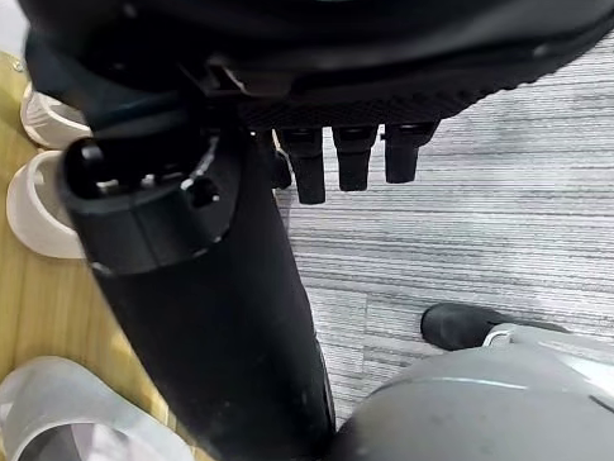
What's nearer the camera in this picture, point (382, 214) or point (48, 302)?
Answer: Point (48, 302).
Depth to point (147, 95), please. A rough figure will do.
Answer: 6 cm.
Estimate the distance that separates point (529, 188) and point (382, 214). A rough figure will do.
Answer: 20 cm.
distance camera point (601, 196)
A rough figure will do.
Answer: 50 cm.
